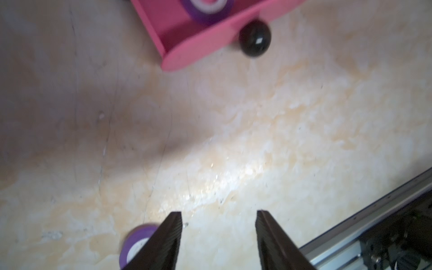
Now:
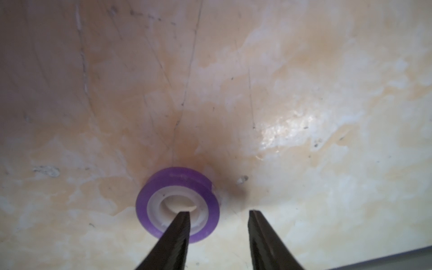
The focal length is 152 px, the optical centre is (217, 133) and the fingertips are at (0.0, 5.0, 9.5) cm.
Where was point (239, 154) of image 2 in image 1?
[183, 211]
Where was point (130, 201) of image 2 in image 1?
[111, 250]
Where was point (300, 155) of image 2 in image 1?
[214, 208]
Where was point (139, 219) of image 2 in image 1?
[117, 262]
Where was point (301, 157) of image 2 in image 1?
[215, 209]
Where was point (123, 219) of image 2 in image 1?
[102, 266]
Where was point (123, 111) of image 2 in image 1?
[119, 192]
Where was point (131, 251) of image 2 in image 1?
out of view
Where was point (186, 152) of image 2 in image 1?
[153, 212]
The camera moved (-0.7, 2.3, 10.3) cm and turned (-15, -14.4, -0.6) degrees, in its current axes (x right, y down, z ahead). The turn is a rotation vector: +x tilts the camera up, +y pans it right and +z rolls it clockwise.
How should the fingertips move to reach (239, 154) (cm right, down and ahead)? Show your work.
Match in image 1: (183, 211)
Lens distortion: small, but non-square pixels can throw off triangulation
Estimated depth ≈ 9.3 cm
Right of the camera = (x − centre x) × depth / focal length = (239 − 217) × 9.3 / 152 = 1.3 cm
Down from the camera = (y − centre y) × depth / focal length = (154 − 133) × 9.3 / 152 = 1.3 cm
Offset = (right, down, depth) − fingertips = (1.3, 1.3, 9.3) − (0.0, 5.0, 9.5) = (1.3, -3.7, -0.2) cm
Between the fingers? no
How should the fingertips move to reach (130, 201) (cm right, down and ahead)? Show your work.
Match in image 1: (111, 250)
Lens distortion: small
With the camera's turn undone = (111, 250) rotated by (15, 14.4, 0.6) degrees = (169, 187)
Shift in x = 169 − 130 = 39 px
Pixels from centre = 169 − 217 = -48 px
Depth = (focal length × move right − pixels from centre × move ahead) / shift = (152 × (-0.7) − (-48) × 10.3) / 39 = (-106.4 − (-494.4)) / 39 = 388 / 39 = 9.9 cm
Right of the camera ≈ -5.7 cm
Down from the camera ≈ 4.2 cm
Offset = (right, down, depth) − fingertips = (-5.7, 4.2, 9.9) − (0.0, 5.0, 9.5) = (-5.7, -0.8, 0.4) cm
Between the fingers? no
